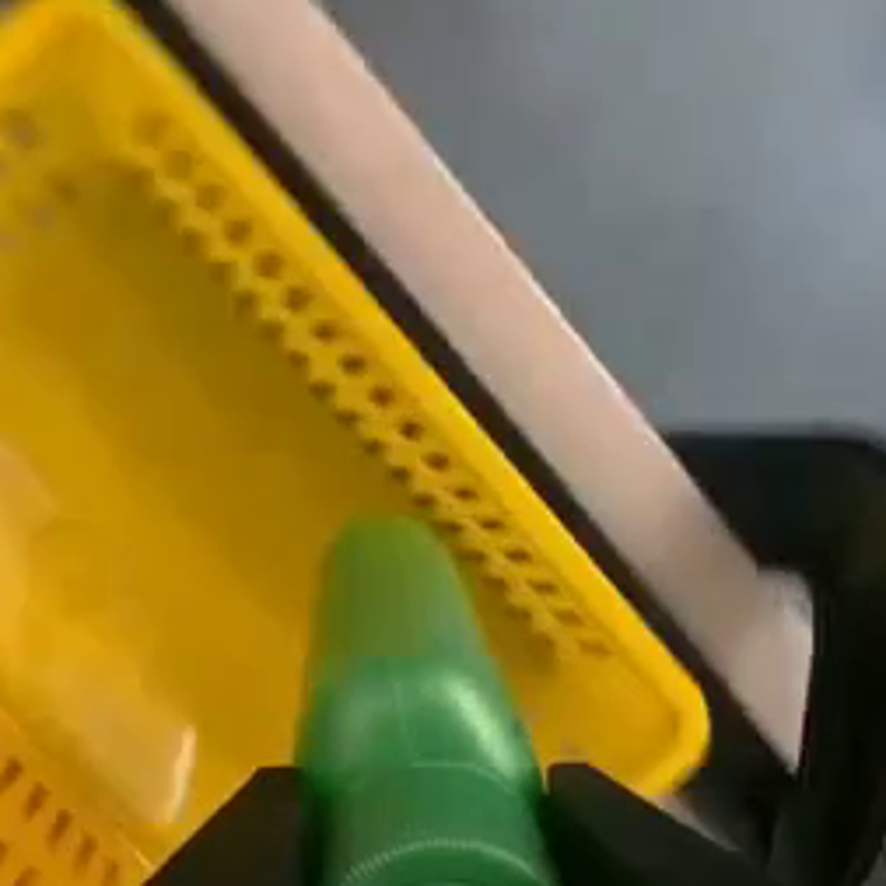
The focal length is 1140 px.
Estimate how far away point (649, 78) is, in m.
1.058
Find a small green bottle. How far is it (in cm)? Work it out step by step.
Pixel: (411, 772)
Endpoints: (315, 800), (535, 789)
Size in pixels = sqrt((535 - 315)**2 + (800 - 789)**2) = 220 px
Physical size ~ 1.9 cm
Distance = focal length * physical size / size in pixels = 1140 * 1.9 / 220 = 9.8 cm
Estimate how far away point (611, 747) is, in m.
0.208
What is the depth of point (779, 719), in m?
0.238
